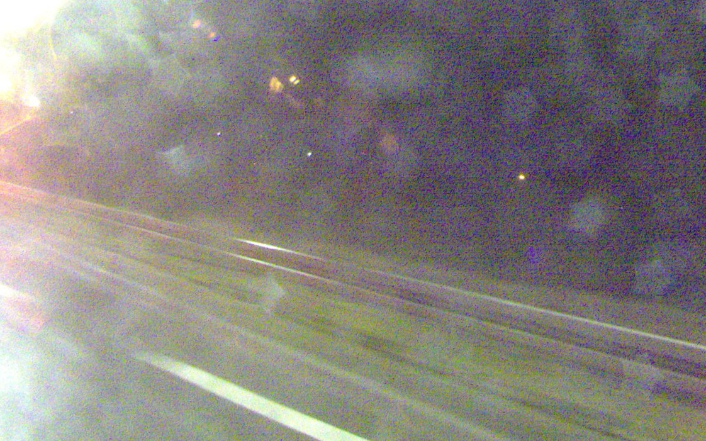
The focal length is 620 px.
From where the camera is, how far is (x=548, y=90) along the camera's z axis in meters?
16.4

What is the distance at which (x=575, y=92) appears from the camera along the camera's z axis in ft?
60.1

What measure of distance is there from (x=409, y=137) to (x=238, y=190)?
914 centimetres

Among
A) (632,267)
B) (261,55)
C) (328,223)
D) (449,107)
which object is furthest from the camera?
(328,223)

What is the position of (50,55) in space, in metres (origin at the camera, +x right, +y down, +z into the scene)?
(-9.15, -4.89, 20.32)

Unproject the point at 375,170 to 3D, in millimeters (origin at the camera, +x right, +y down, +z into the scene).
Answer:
(828, -1690, 22068)

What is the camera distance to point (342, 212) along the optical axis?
71.9 ft

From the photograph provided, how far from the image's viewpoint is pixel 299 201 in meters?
22.9

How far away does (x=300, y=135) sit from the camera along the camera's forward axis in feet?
69.8

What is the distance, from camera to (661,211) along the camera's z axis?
14448 millimetres

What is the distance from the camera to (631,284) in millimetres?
14055

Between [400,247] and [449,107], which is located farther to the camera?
[400,247]

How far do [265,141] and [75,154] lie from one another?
10648mm

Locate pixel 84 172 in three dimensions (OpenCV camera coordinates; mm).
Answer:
(-12434, -2208, 30900)

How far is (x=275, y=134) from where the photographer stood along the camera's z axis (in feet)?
74.1

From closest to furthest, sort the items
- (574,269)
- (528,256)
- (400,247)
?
1. (528,256)
2. (574,269)
3. (400,247)

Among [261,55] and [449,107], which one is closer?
[261,55]

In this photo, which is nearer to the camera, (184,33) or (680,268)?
(184,33)

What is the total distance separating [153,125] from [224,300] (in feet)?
56.9

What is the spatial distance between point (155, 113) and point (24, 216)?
32.3 feet

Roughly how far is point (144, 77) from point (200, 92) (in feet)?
46.2

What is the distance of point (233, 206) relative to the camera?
23151 mm

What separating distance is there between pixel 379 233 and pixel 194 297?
1283 centimetres
